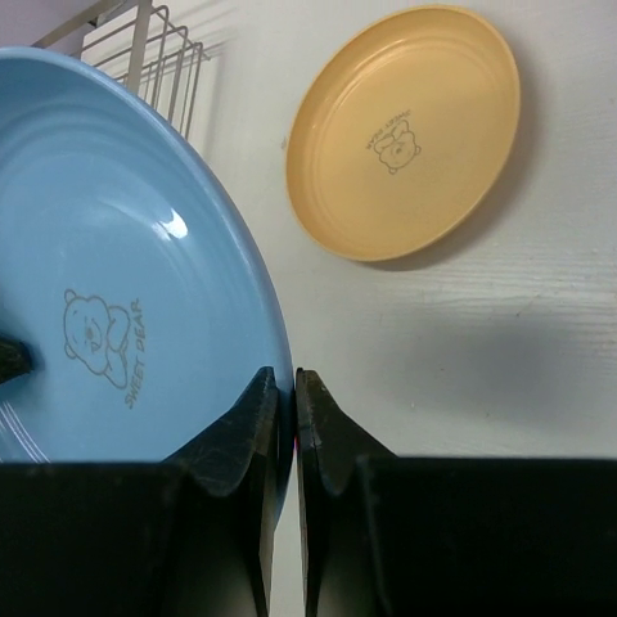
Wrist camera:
(1) Not the length, the width: how wide is the yellow plate? No need to be exact. Tell me briefly.
Solution: Around 19 cm, I'd say.
(2) Report the depth value at the yellow plate. No need to be exact. Tell me briefly.
Solution: Somewhere near 40 cm.
